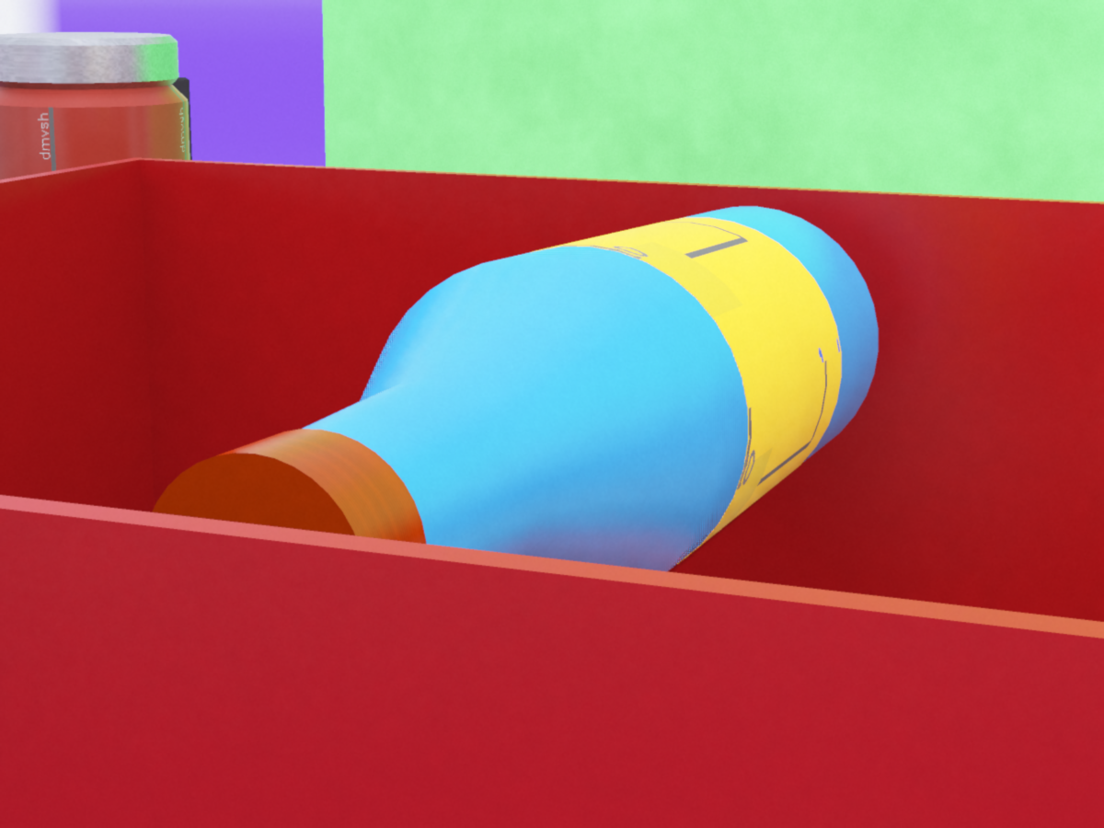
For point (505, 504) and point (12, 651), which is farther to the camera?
point (505, 504)

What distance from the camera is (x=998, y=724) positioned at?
6.10 inches

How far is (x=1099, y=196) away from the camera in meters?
0.83

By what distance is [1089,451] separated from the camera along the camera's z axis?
442mm

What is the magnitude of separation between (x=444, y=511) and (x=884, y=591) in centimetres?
24.2

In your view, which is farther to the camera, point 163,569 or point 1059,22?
point 1059,22

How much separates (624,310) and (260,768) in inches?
5.29

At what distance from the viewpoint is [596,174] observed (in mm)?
1008

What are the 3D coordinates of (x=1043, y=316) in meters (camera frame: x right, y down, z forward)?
(0.112, -0.022, 0.439)

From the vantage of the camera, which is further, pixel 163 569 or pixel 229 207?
pixel 229 207

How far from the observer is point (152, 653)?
182 mm

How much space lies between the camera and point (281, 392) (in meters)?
0.51

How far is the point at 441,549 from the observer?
0.565 feet

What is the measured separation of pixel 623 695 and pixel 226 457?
0.08m

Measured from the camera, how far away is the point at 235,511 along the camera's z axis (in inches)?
8.92

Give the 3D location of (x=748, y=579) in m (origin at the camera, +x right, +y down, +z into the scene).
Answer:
(0.049, 0.041, 0.477)

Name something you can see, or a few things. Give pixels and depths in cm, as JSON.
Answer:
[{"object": "bottle", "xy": [580, 399], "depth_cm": 28.2}]

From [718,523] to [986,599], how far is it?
0.15 m
